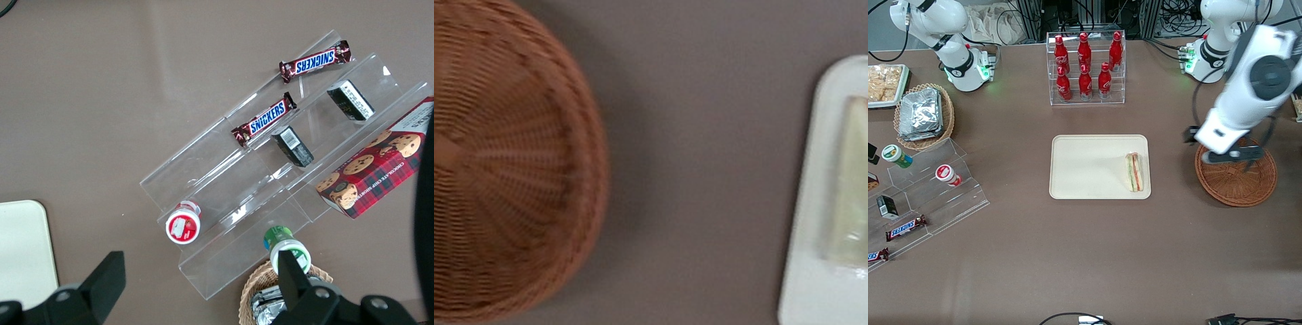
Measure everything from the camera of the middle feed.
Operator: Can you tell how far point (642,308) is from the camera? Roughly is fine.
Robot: 52 cm.
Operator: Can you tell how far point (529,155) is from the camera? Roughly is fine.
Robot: 47 cm.
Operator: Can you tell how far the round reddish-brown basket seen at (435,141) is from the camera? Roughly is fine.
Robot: 48 cm.
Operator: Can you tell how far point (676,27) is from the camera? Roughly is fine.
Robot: 45 cm.
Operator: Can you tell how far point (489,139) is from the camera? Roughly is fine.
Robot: 47 cm.
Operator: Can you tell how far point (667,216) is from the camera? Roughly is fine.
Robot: 49 cm.
